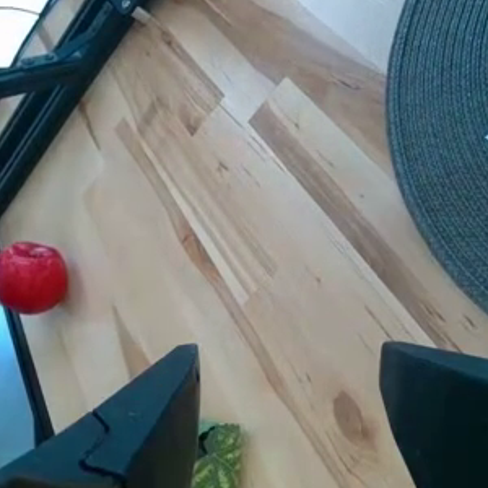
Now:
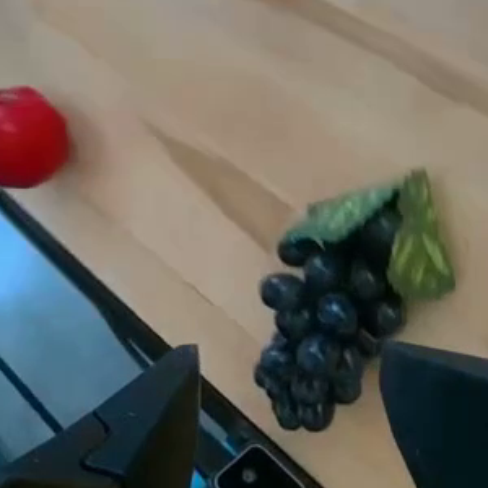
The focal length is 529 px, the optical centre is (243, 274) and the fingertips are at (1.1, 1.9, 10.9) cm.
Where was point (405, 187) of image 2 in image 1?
[215, 432]
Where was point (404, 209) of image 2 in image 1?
[208, 446]
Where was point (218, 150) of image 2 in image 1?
[141, 339]
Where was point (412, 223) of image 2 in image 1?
[213, 456]
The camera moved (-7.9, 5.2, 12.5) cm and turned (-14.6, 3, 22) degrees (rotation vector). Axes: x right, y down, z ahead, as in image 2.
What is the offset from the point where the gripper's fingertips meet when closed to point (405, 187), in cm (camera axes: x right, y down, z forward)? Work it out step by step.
Same point in image 1: (215, 432)
Lens distortion: small
Without the rotation = (215, 432) rotated by (14.6, -3, -22) degrees = (223, 300)
Disparity in x = 223 - 405 = -182 px
Pixels from centre = 223 - 243 = -20 px
Depth = (focal length × move right - pixels from centre × move ahead) / disparity = (529 × (-7.9) - (-20) × 12.5) / (-182) = (-4179.1 - (-250)) / (-182) = -3929.1 / (-182) = 21.6 cm
Right of the camera = (x - centre x) × depth / focal length = (405 - 243) × 21.6 / 529 = 6.6 cm
Down from the camera = (y - centre y) × depth / focal length = (187 - 274) × 21.6 / 529 = -3.6 cm
Offset = (right, down, depth) - fingertips = (6.6, -3.6, 21.6) - (1.1, 1.9, 10.9) = (5.5, -5.5, 10.7) cm
Would the fingertips close on that exact spot? no
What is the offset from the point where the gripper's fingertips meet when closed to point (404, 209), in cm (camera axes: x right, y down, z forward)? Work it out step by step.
Same point in image 1: (208, 446)
Lens distortion: small
Without the rotation = (208, 446) rotated by (14.6, -3, -22) degrees = (222, 314)
Disparity in x = 222 - 404 = -182 px
Pixels from centre = 222 - 243 = -21 px
Depth = (focal length × move right - pixels from centre × move ahead) / disparity = (529 × (-7.9) - (-21) × 12.5) / (-182) = (-4179.1 - (-262.5)) / (-182) = -3916.6 / (-182) = 21.5 cm
Right of the camera = (x - centre x) × depth / focal length = (404 - 243) × 21.5 / 529 = 6.5 cm
Down from the camera = (y - centre y) × depth / focal length = (209 - 274) × 21.5 / 529 = -2.6 cm
Offset = (right, down, depth) - fingertips = (6.5, -2.6, 21.5) - (1.1, 1.9, 10.9) = (5.4, -4.5, 10.6) cm
Would the fingertips close on that exact spot? no
